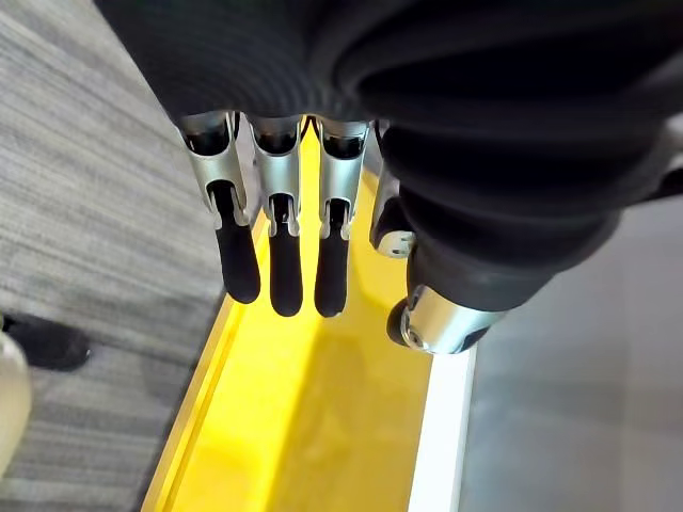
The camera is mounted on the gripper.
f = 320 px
Quick one: depth of the spot at pixel [313, 476]?
1. 34.0 cm
2. 48.3 cm
3. 23.9 cm
Answer: 2.
Along the viewing direction, how far away is the spot at pixel [203, 495]?
1. 38.8 cm
2. 26.0 cm
Answer: 1.
How far is the spot at pixel [348, 73] from where the picture was taken?
1. 6.0 cm
2. 9.8 cm
Answer: 1.
Distance of the spot at pixel [227, 62] from the lens?
1. 11.7 cm
2. 20.7 cm
3. 6.6 cm
Answer: 3.
Please give distance of the spot at pixel [41, 275] from the spot at pixel [225, 366].
1. 32.0 cm
2. 77.5 cm
3. 20.6 cm
4. 49.8 cm
Answer: 1.
Distance of the spot at pixel [225, 366] from the lens?
1. 42.6 cm
2. 14.5 cm
3. 29.7 cm
4. 20.7 cm
Answer: 1.
